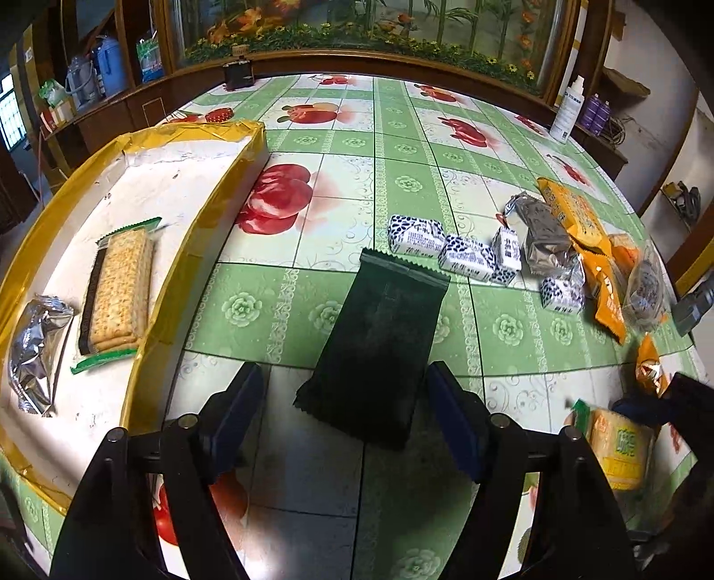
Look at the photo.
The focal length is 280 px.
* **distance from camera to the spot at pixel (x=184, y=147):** 8.2 inches.
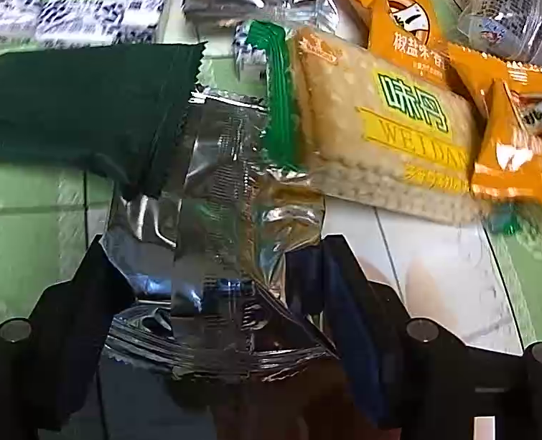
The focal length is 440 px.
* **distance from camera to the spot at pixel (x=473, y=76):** 6.0 inches.
